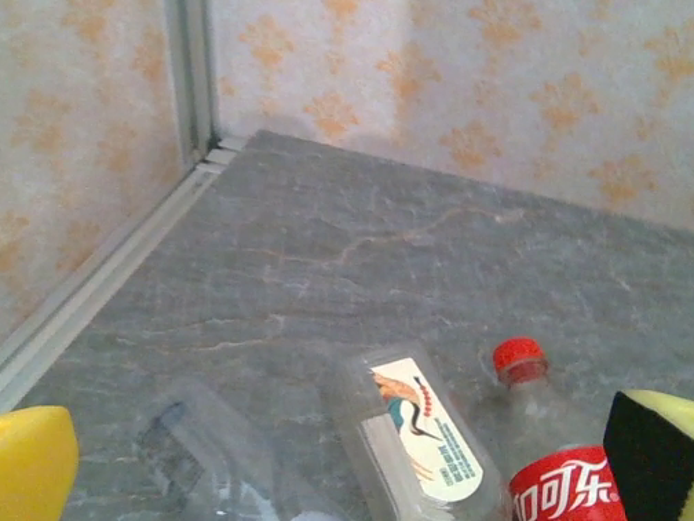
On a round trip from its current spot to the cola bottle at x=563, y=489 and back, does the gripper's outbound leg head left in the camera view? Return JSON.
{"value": "no"}
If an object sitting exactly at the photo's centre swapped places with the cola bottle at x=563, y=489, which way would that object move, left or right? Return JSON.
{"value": "right"}
